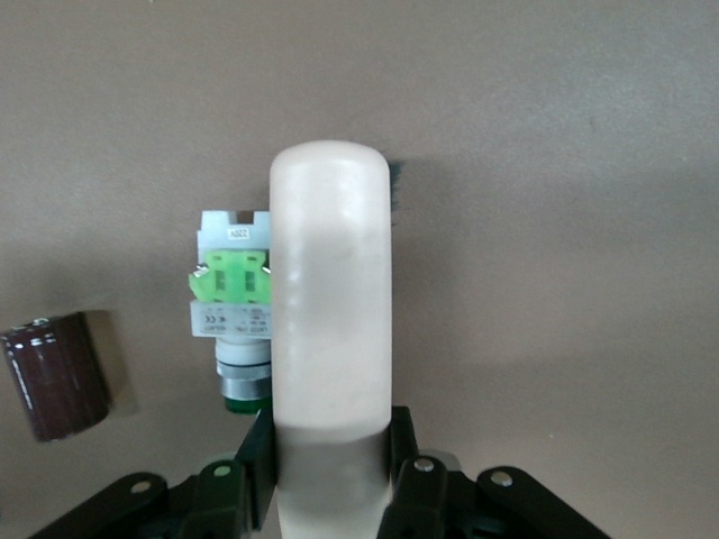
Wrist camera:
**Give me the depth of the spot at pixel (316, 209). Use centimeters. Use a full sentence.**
The camera is separated from the spot at pixel (316, 209) by 13.1 centimeters.

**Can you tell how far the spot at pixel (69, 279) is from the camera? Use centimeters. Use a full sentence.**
The spot at pixel (69, 279) is at a depth of 20.2 centimeters.

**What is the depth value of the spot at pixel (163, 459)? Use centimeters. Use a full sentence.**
From where the picture was taken, the spot at pixel (163, 459) is about 21.3 centimeters away.

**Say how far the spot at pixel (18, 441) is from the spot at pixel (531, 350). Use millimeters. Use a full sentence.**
Taking depth into account, the spot at pixel (18, 441) and the spot at pixel (531, 350) are 256 millimeters apart.

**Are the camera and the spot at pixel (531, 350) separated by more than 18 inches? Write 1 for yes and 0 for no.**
0

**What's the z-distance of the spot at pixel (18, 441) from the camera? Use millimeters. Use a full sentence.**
The spot at pixel (18, 441) lies at roughly 219 millimeters from the camera.

